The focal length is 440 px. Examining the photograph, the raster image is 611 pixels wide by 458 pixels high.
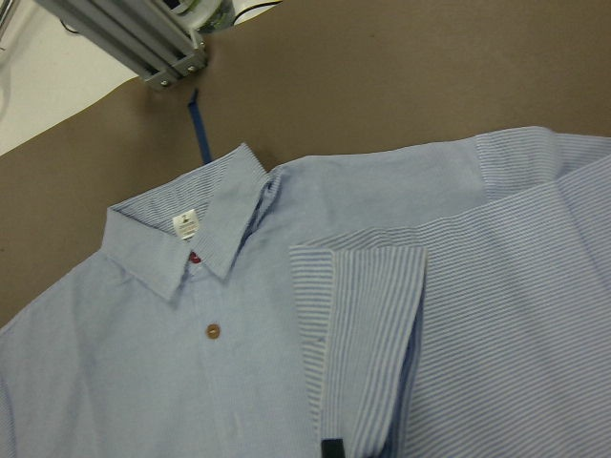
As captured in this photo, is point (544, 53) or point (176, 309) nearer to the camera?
point (544, 53)

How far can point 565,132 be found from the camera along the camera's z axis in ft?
1.07

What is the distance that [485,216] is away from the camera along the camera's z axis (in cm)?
32.3

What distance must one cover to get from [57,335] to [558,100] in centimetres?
50.2

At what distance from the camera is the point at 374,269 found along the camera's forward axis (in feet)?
0.66

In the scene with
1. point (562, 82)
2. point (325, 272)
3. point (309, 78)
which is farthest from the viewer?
point (309, 78)

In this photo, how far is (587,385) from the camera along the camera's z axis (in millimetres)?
292

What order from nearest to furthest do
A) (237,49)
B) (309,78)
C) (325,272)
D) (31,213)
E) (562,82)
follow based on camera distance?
(325,272) → (562,82) → (309,78) → (237,49) → (31,213)

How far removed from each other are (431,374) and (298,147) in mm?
218

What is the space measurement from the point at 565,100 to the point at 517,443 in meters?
0.25

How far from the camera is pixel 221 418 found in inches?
14.59

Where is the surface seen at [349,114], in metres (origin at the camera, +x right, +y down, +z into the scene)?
(0.038, -0.099, 0.386)

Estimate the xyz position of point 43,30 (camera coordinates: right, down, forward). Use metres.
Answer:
(-0.419, -0.315, 0.699)

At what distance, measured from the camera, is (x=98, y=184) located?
0.47 metres

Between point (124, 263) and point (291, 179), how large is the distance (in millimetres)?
184

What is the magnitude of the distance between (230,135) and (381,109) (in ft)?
0.47

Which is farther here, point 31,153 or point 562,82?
point 31,153

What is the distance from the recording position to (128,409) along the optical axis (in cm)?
40.3

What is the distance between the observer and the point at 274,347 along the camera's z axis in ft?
1.21

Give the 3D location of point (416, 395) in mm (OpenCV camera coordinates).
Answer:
(78, 120, 315)

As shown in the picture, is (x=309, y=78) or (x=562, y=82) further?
(x=309, y=78)

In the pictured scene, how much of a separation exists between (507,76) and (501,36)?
0.04 m

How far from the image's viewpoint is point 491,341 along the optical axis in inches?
12.02
